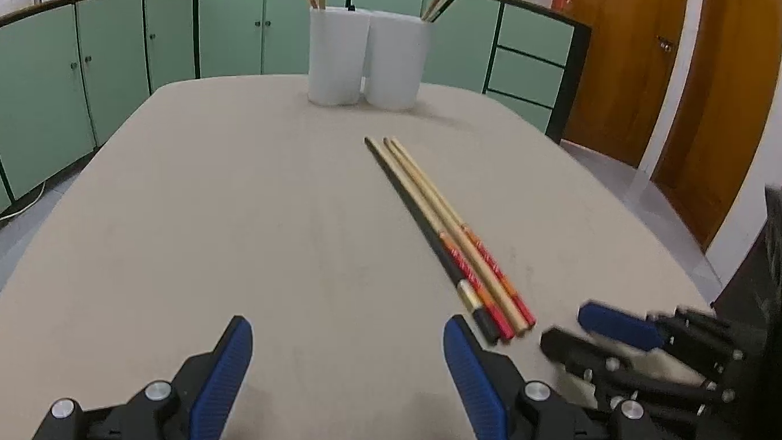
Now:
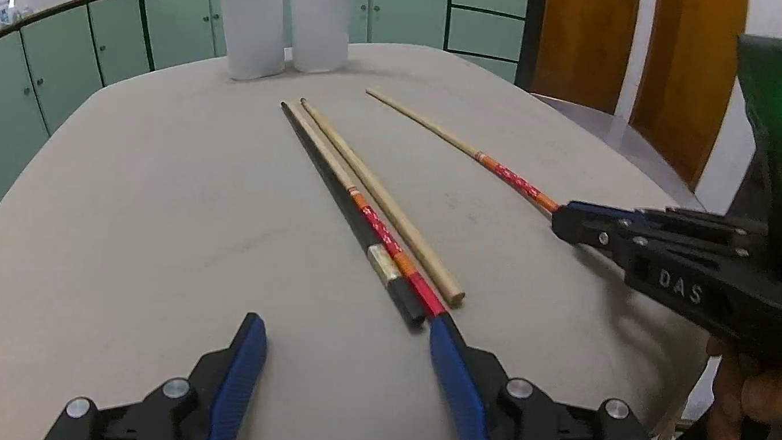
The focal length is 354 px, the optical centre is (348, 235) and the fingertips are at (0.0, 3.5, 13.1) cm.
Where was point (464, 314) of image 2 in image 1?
[523, 339]
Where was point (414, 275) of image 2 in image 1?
[492, 307]
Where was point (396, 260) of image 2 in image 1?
[478, 293]
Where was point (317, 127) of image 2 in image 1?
[404, 170]
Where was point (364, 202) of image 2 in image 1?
[452, 245]
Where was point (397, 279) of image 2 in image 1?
[480, 309]
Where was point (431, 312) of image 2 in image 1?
[504, 335]
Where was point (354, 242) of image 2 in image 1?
[444, 275]
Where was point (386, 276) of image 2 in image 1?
[472, 305]
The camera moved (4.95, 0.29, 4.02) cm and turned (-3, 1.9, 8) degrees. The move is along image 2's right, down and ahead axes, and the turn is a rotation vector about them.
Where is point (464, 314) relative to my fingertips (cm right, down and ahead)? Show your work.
Match in image 1: (523, 339)
Lens distortion: too large to triangulate
Depth ≈ 13.1 cm
Right of the camera ≈ 4.6 cm
Down from the camera ≈ 3.1 cm
From the fingertips = (right, down, depth) - fingertips = (4.6, 3.1, 13.1) - (0.0, 3.5, 13.1) = (4.6, -0.4, 0.0) cm
If I closed now, would that point be between the fingertips? maybe
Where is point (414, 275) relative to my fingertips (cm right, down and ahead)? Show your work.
Match in image 1: (492, 307)
Lens distortion: too large to triangulate
Depth ≈ 13.7 cm
Right of the camera = (x - centre x) × depth / focal length = (414 - 348) × 13.7 / 354 = 2.6 cm
Down from the camera = (y - centre y) × depth / focal length = (275 - 235) × 13.7 / 354 = 1.5 cm
From the fingertips = (right, down, depth) - fingertips = (2.6, 1.5, 13.7) - (0.0, 3.5, 13.1) = (2.6, -2.0, 0.6) cm
If I closed now, would that point be between the fingertips? maybe
